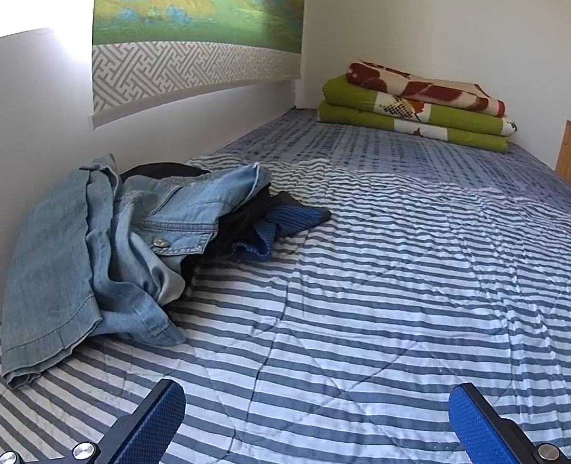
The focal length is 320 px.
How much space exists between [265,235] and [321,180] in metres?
0.313

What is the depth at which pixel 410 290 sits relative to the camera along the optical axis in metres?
0.376

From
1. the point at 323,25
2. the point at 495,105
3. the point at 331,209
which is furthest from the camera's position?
the point at 323,25

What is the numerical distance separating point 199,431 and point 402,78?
1449 mm

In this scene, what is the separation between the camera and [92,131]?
56.6cm

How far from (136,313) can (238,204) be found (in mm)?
182

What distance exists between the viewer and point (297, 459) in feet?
0.679

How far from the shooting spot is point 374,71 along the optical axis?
126.2 cm

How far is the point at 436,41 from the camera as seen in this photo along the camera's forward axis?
1362mm

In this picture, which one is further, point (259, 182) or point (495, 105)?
point (495, 105)

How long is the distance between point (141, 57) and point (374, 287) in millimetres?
672

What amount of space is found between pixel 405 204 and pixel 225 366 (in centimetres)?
46.3

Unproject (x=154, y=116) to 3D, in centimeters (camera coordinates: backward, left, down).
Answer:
(-77.2, 34.6, -31.4)

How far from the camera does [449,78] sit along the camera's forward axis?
4.686ft

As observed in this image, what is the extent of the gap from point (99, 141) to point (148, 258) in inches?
17.17

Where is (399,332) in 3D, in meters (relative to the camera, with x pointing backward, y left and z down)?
(-0.319, -0.122, 0.106)

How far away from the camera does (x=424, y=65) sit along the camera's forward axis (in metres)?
1.447

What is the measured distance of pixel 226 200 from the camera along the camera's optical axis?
0.390 metres

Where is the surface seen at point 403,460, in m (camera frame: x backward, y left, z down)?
(-0.195, -0.091, 0.177)

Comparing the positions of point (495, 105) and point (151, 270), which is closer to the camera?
point (151, 270)

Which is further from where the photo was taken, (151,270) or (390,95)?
(390,95)

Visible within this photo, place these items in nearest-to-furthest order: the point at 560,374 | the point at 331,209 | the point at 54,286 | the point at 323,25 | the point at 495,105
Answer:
the point at 560,374 → the point at 54,286 → the point at 331,209 → the point at 495,105 → the point at 323,25

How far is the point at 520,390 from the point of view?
0.233m
